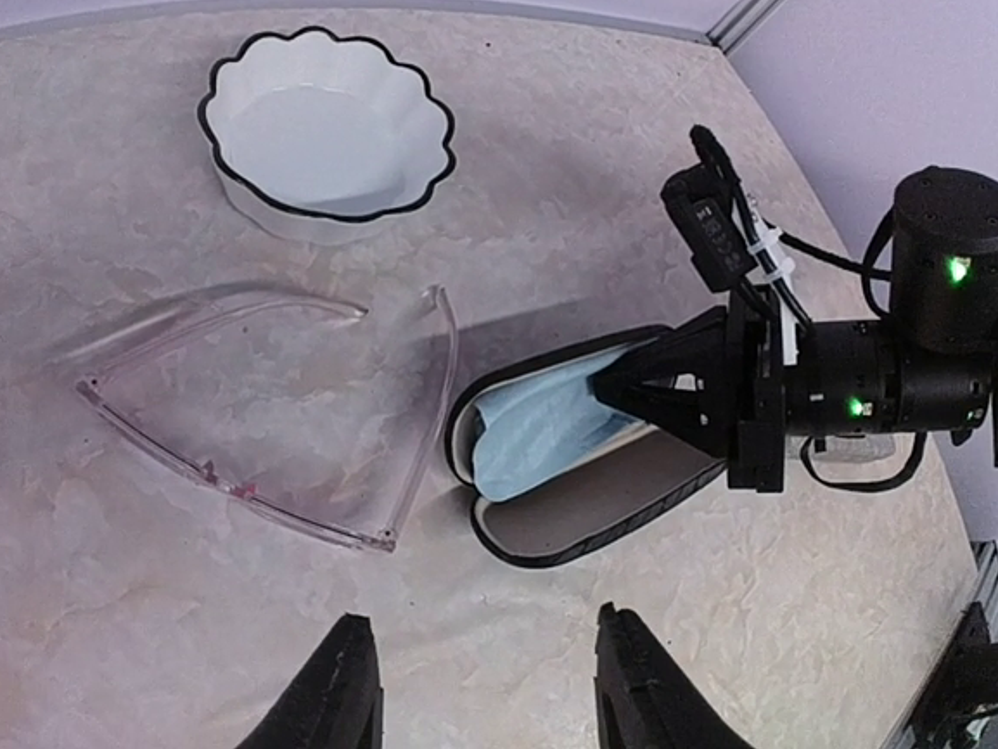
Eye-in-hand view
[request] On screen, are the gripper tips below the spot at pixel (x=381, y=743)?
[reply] no
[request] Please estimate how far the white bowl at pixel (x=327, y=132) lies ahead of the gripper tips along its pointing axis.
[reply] approximately 298mm
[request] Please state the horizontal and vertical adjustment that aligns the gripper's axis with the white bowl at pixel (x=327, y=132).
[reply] 91mm left, 46mm up
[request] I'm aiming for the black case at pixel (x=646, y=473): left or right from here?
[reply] right
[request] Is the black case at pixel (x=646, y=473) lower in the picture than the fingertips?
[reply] no
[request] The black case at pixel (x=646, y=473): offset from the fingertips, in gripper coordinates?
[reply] 86mm right, 113mm down, 182mm forward
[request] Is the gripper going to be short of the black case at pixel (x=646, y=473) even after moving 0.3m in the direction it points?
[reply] no
